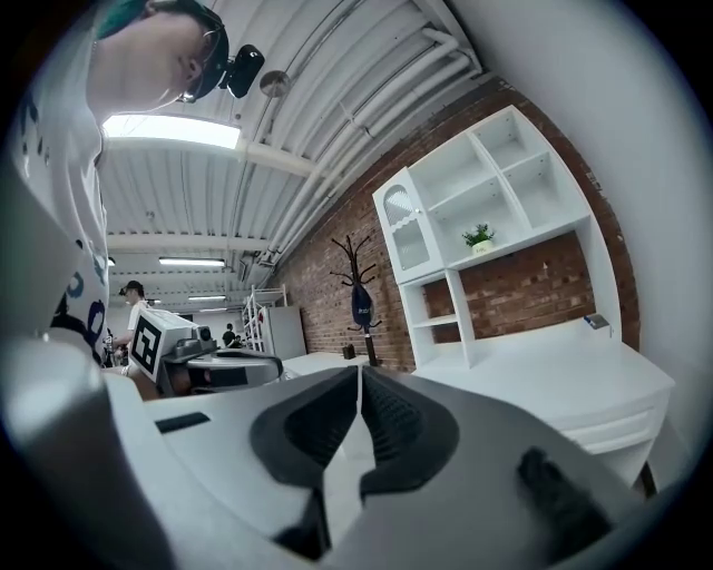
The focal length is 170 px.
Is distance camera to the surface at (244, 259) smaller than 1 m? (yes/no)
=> No
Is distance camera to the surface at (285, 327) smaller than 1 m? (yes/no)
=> No
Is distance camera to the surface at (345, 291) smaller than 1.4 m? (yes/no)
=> No
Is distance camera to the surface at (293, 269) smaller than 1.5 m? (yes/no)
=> No
